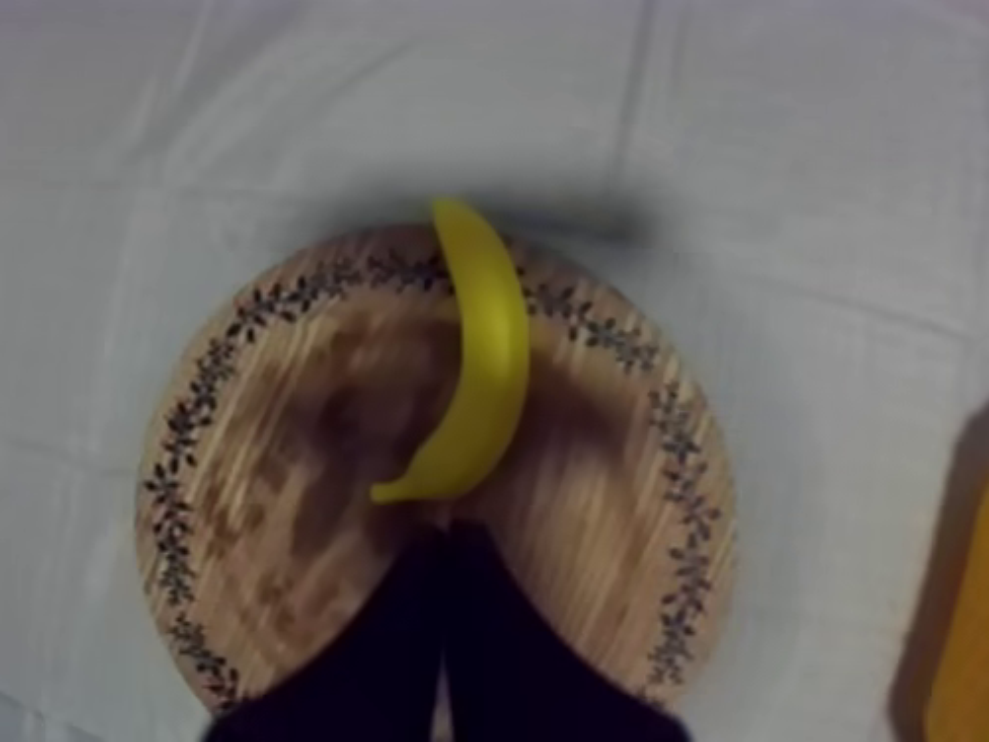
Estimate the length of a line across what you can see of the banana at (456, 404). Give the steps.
True size ~ 12.8 cm
Edge pixels: (436, 499), (494, 230)
Apparent size = sqrt((494 - 436)**2 + (499 - 230)**2) = 275 px
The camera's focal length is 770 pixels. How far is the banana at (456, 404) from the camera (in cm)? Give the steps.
Depth = focal length * true size / apparent size = 770 * 12.8 / 275 = 35.8 cm
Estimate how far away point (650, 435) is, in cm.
35.9
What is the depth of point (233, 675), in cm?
37.5
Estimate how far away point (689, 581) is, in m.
0.351
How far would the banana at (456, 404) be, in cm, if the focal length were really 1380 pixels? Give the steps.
Depth = focal length * true size / apparent size = 1380 * 12.8 / 275 = 64.2 cm
